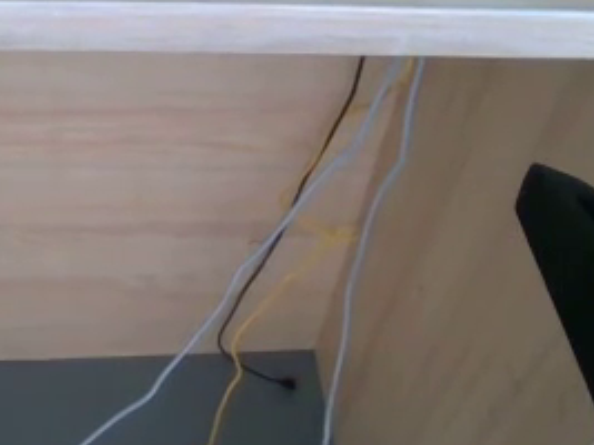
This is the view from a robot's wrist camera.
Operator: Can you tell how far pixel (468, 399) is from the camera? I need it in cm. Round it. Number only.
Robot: 78
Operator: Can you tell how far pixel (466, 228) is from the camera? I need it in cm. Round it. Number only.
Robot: 77
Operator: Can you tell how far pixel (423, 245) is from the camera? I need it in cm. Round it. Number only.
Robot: 86
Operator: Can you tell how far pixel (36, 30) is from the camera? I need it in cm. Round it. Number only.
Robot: 18
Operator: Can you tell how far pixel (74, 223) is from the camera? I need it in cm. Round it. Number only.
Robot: 97
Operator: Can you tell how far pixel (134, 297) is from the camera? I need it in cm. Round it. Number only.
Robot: 110
